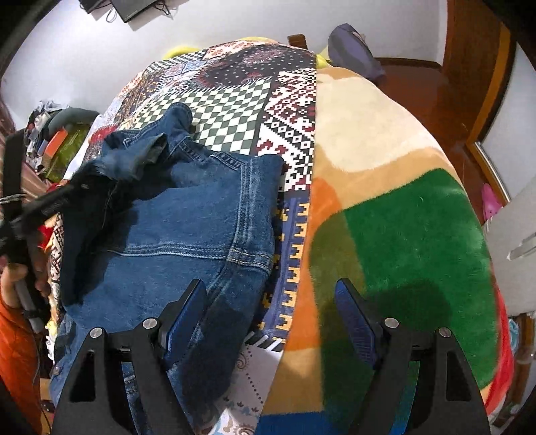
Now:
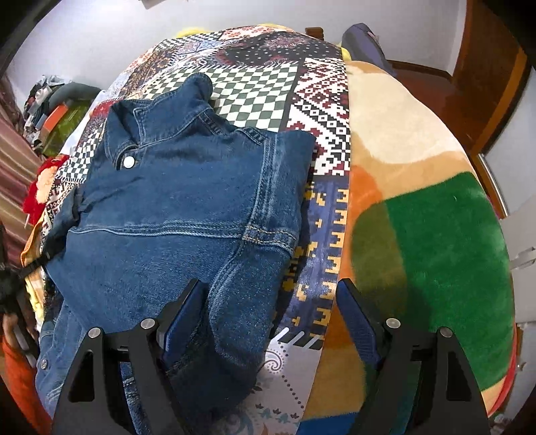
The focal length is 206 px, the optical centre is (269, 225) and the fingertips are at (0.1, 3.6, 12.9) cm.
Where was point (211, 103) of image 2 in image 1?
[192, 129]
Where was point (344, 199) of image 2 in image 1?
[304, 212]
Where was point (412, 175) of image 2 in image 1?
[374, 181]
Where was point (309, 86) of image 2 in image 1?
[278, 102]
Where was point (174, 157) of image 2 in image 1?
[161, 183]
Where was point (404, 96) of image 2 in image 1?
[373, 98]
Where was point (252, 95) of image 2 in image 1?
[228, 117]
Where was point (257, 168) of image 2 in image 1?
[235, 195]
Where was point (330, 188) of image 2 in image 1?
[293, 203]
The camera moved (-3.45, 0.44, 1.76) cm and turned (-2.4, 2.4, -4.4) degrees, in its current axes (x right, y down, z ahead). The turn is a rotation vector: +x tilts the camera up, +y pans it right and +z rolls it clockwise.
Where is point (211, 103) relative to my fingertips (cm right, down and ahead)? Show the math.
Same point in image 1: (192, 129)
Lens distortion: large, but it has little effect on this depth
Corrected for the turn = (192, 129) rotated by (2.4, -2.4, 4.4) degrees = (188, 110)
Parallax in x = 188 − 211 = -23 px
Pixels from centre = 188 − 269 = -81 px
Depth = (focal length × move right − pixels from centre × move ahead) ÷ parallax = (206 × (-3.45) − (-81) × 1.76) ÷ (-23) = (-710.7 − (-142.56)) ÷ (-23) = -568.14 ÷ (-23) = 24.7 cm
Right of the camera ≈ -8.3 cm
Down from the camera ≈ -17.3 cm
From the fingertips = (right, down, depth) − fingertips = (-8.3, -17.3, 24.7) − (0.1, 3.6, 12.9) = (-8.4, -20.9, 11.8) cm
Would the fingertips close on that exact spot? no
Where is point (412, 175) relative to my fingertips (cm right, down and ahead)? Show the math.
Same point in image 1: (374, 181)
Lens distortion: too large to triangulate
Depth ≈ 13.8 cm
Right of the camera ≈ 11.9 cm
Down from the camera ≈ -4.1 cm
From the fingertips = (right, down, depth) − fingertips = (11.9, -4.1, 13.8) − (0.1, 3.6, 12.9) = (11.8, -7.7, 0.9) cm
Would the fingertips close on that exact spot? no
